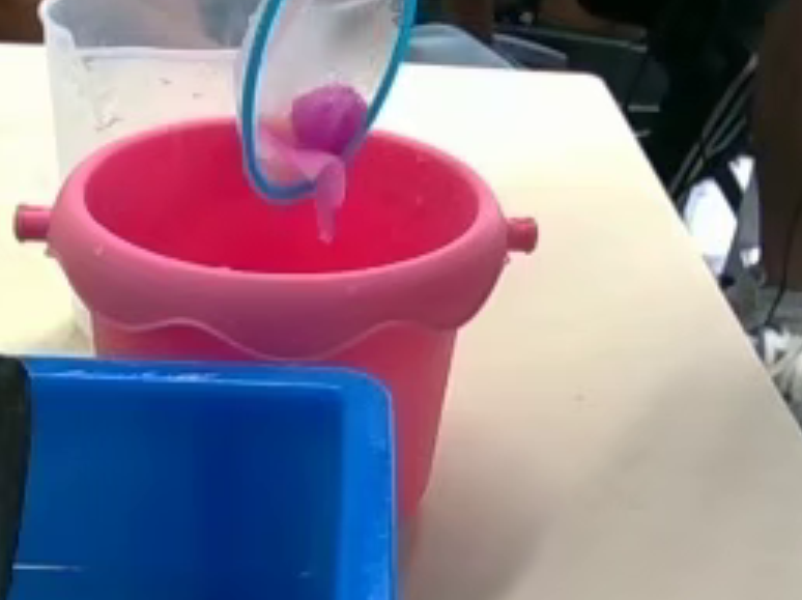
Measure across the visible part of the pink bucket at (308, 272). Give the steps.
Actual size ~ 10.6 cm
Endpoints: (91, 156), (453, 350)
Size in pixels = sqrt((453 - 91)**2 + (350 - 156)**2) = 411 px
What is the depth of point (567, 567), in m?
0.334
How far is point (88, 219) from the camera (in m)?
0.289
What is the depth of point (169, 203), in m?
0.332
